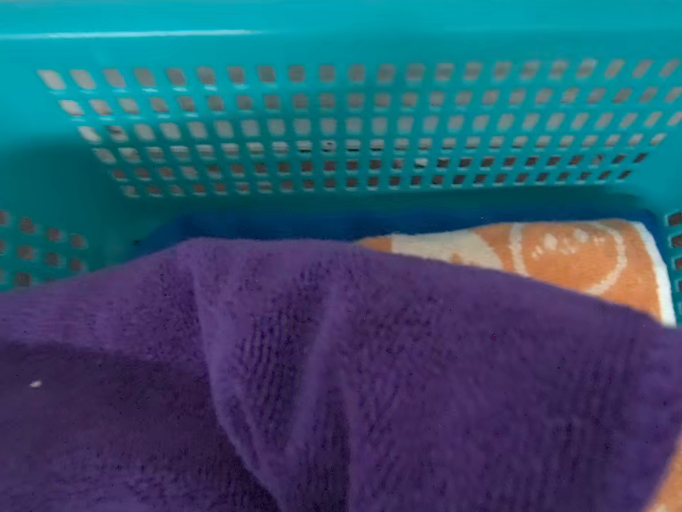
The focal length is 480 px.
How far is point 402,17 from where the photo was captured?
15.8 cm

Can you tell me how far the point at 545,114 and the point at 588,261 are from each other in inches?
2.46

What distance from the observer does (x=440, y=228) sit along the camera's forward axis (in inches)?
9.59

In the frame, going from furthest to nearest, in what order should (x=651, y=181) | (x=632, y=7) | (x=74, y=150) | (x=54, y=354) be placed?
1. (x=651, y=181)
2. (x=74, y=150)
3. (x=632, y=7)
4. (x=54, y=354)

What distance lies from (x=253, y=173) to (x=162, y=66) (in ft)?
0.21

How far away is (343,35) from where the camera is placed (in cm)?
15.9

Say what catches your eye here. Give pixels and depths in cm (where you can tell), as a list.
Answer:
- purple towel (61, 466)
- orange towel (566, 262): 20.8 cm
- teal basket (358, 35): 15.9 cm

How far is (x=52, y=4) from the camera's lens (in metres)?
0.16

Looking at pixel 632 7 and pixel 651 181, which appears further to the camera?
pixel 651 181

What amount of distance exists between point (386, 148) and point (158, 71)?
0.09m

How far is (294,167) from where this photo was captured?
0.22 m

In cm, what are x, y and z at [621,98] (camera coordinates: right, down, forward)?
(11.2, -5.8, 19.0)

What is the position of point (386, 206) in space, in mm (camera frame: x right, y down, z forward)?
(23, -23, 245)

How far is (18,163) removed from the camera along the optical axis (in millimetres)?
189

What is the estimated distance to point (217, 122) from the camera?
19.7cm

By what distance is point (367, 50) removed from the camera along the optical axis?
165 mm

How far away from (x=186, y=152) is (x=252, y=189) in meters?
0.03
